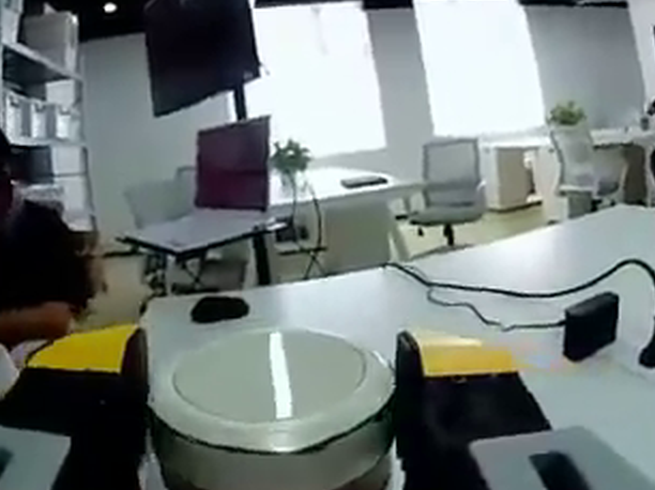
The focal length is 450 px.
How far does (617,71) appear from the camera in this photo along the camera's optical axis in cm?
507.8

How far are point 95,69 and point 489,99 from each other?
15.152 ft

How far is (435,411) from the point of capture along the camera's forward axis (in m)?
0.080

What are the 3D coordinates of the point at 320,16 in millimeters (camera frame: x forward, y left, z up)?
(4618, 40, 2555)

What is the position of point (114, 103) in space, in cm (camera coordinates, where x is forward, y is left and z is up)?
(416.5, 221.8, 140.8)

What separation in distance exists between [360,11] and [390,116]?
128.9 cm

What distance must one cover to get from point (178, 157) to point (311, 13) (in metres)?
2.197

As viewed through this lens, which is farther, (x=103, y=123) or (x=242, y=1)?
(x=103, y=123)

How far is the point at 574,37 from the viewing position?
5.061 meters

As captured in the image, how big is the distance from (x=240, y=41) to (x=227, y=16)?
81mm

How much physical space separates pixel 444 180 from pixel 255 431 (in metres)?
3.326

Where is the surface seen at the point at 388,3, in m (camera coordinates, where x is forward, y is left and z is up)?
(4.790, -0.800, 2.815)

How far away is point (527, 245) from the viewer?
0.931 m

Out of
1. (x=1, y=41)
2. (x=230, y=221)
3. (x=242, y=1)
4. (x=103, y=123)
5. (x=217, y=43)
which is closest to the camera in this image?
(x=242, y=1)

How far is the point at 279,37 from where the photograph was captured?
4.528m

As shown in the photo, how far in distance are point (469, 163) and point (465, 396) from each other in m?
3.368

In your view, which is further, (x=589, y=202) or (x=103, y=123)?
(x=103, y=123)

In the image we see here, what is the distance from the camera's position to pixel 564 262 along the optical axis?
0.772 metres

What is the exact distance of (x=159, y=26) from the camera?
1126 mm

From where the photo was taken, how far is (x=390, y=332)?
0.641 meters

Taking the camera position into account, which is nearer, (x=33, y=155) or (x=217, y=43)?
(x=217, y=43)

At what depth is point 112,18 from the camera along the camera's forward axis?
4054mm

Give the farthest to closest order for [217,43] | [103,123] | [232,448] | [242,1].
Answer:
1. [103,123]
2. [217,43]
3. [242,1]
4. [232,448]
